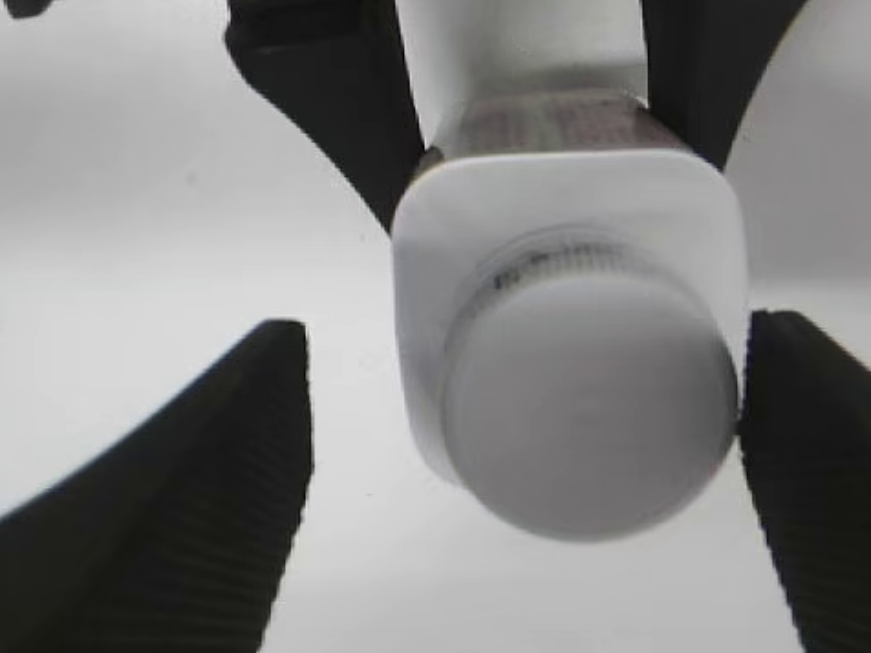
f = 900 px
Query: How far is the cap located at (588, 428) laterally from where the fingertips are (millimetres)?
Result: Right by 7 millimetres
